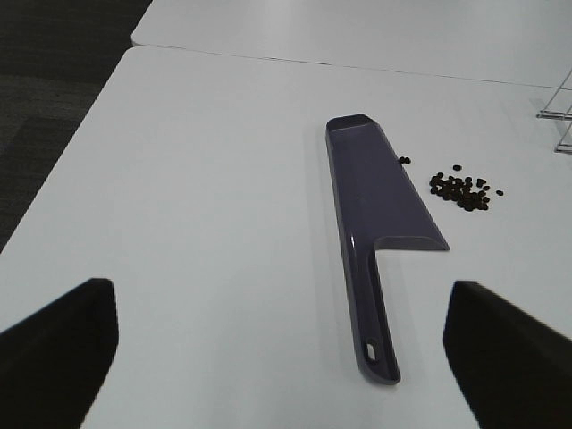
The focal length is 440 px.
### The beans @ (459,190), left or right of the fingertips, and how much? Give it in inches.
7.8 to the right

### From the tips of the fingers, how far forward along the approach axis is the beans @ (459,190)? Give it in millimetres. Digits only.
354

